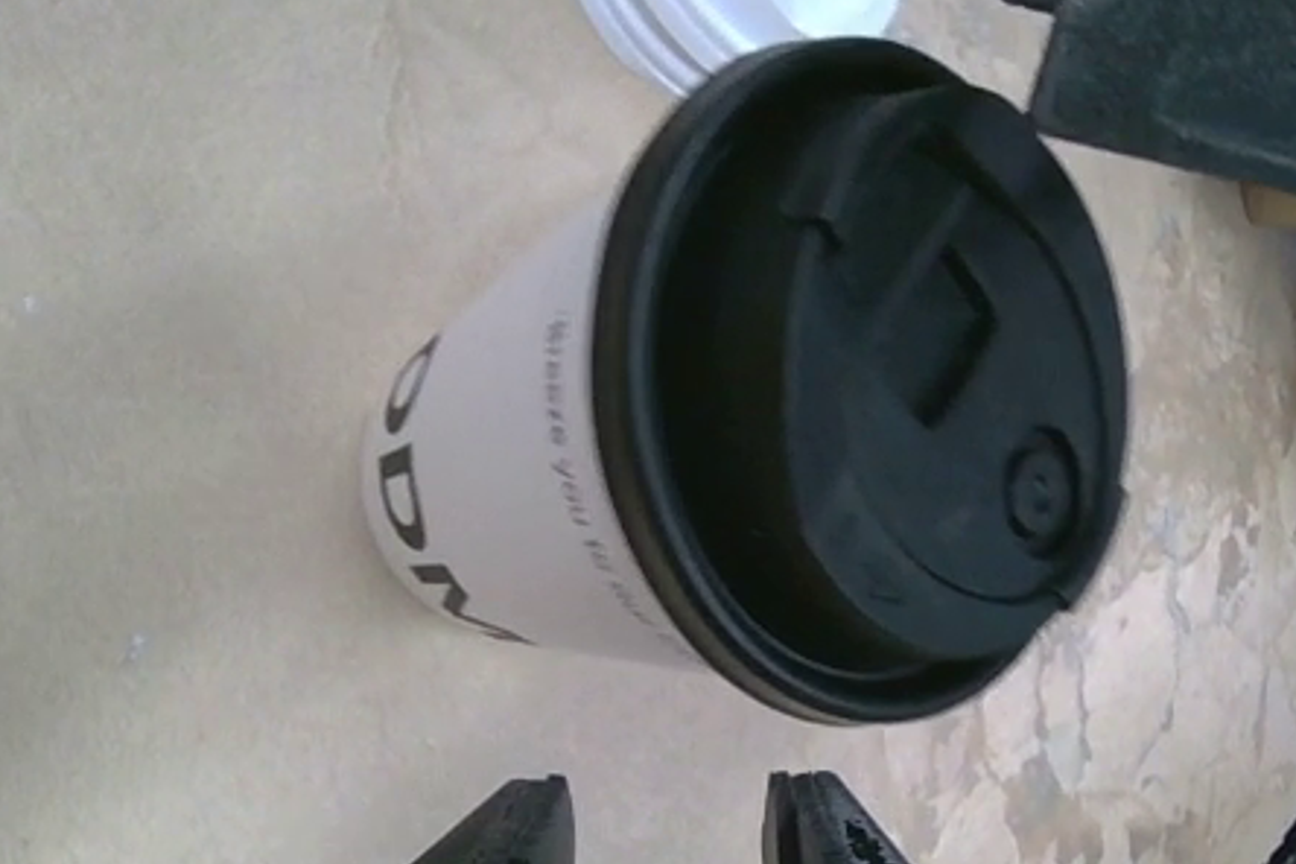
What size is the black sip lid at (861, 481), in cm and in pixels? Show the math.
Real span ~ 8.6 cm
Opposite edges: (861, 42), (861, 719)
Apparent span = 719 - 42 = 677 px
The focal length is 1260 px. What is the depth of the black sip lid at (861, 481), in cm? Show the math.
Depth = focal length * real span / apparent span = 1260 * 8.6 / 677 = 16.0 cm
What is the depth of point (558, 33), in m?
0.27
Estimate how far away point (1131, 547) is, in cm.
38.8
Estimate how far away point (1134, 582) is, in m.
0.39
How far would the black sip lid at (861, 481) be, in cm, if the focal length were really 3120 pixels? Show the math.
Depth = focal length * real span / apparent span = 3120 * 8.6 / 677 = 39.6 cm
